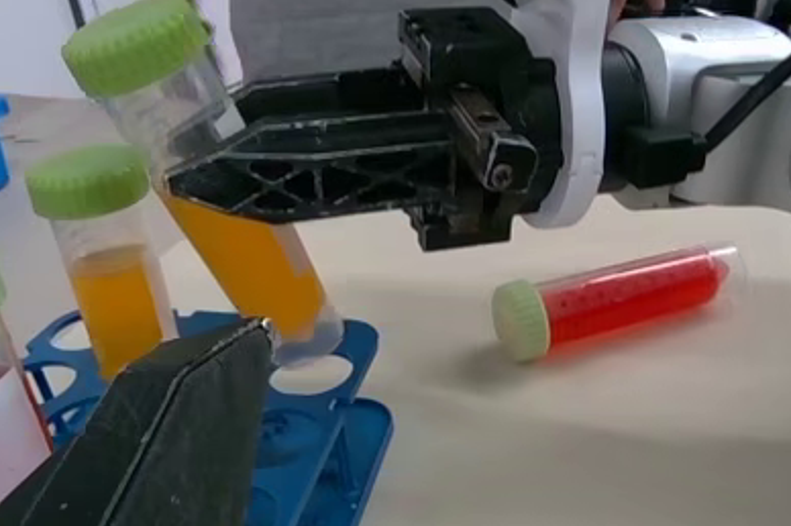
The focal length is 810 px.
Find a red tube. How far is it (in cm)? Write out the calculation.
Location: (610, 296)
Opposite edges: (611, 267), (623, 331)
Size in the image = √((623 − 611)² + (331 − 267)²) = 65 px
Physical size ≈ 2.9 cm
Distance = focal length × physical size / size in the image = 810 × 2.9 / 65 = 36.1 cm
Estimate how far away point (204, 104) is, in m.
0.217
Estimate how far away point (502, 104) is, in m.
0.225
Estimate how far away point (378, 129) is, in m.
0.217
